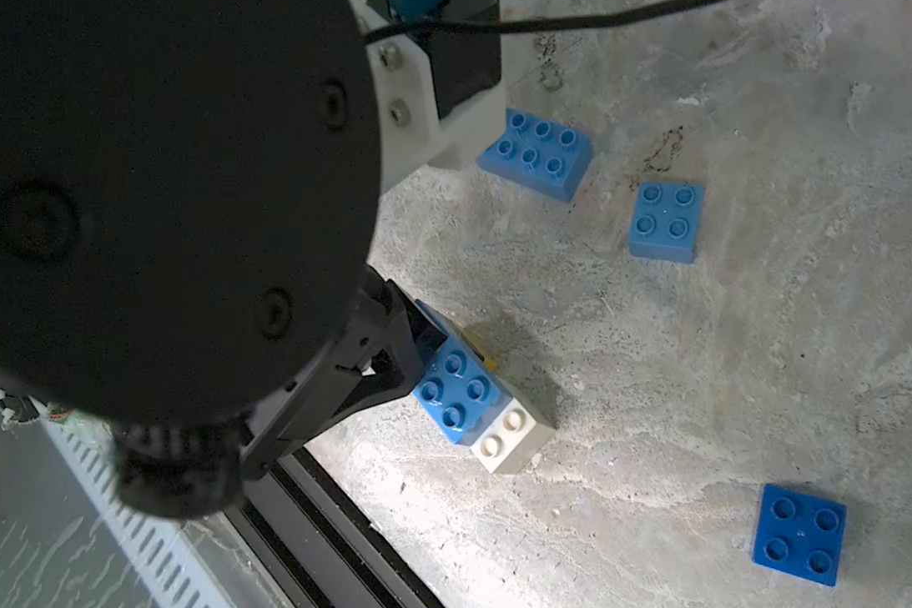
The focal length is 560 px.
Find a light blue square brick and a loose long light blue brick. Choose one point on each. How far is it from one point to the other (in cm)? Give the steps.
Light blue square brick: at (669, 221), depth ≈ 27.4 cm
Loose long light blue brick: at (536, 154), depth ≈ 30.2 cm
Gap across the image ≈ 7.4 cm
Depth gap = 30.2 - 27.4 = 2.8 cm
Total distance = √(gap across the image² + depth gap²) = √(7.4² + 2.8²) = 7.9 cm
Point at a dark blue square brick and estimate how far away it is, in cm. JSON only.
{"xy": [798, 535], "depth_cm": 23.5}
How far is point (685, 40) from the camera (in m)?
0.306
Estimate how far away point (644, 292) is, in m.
0.290
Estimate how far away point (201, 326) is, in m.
0.070
